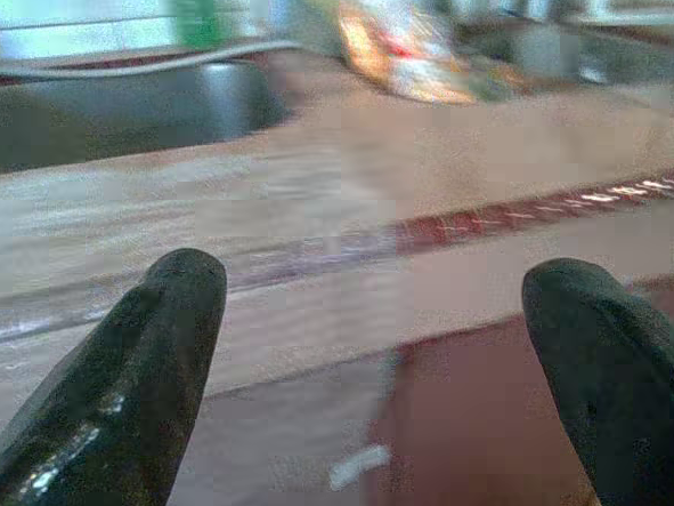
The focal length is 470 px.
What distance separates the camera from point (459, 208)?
0.282 meters

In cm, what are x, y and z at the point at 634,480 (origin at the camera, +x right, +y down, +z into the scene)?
(4.3, 3.3, 6.5)

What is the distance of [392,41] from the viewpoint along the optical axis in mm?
468

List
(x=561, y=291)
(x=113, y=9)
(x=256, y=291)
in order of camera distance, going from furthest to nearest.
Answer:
1. (x=113, y=9)
2. (x=256, y=291)
3. (x=561, y=291)

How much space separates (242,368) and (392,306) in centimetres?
8.8

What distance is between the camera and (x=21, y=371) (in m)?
0.220

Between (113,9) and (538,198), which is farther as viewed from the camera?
(113,9)

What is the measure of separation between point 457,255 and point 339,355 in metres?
0.087

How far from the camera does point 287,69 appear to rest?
1.902ft

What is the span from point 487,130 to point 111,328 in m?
0.363

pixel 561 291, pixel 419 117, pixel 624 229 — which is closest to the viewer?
pixel 561 291

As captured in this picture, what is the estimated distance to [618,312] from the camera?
0.070m

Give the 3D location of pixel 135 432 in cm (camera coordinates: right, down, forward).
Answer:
(-2.7, 2.4, 6.2)

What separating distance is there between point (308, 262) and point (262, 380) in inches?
2.89

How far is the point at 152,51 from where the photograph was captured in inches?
25.62

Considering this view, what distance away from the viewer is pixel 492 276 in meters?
0.257

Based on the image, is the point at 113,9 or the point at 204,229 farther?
the point at 113,9

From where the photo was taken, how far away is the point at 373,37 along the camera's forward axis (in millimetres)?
467

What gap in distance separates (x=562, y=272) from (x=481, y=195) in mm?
212

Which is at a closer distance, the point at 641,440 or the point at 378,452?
the point at 641,440

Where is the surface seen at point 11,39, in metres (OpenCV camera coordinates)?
(-0.430, -0.282, 0.615)

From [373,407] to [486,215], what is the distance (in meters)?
0.171

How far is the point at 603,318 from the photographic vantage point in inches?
2.81
